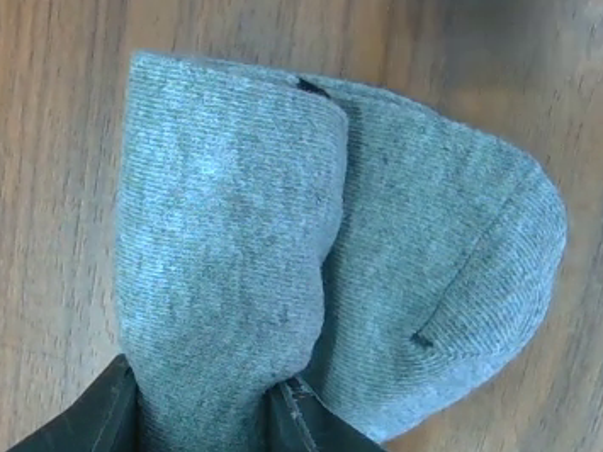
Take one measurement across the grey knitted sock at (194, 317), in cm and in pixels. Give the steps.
Physical span ~ 3.8 cm
Endpoints: (117, 310), (320, 330)
Span in pixels = sqrt((320 - 117)**2 + (330 - 310)**2) = 204 px
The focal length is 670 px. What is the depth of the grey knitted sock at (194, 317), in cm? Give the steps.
Distance = focal length * physical span / span in pixels = 670 * 3.8 / 204 = 12.5 cm
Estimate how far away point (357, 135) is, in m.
0.13
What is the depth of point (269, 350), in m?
0.12
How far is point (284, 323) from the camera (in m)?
0.12
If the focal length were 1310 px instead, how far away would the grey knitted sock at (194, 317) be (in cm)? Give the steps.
Distance = focal length * physical span / span in pixels = 1310 * 3.8 / 204 = 24.4 cm
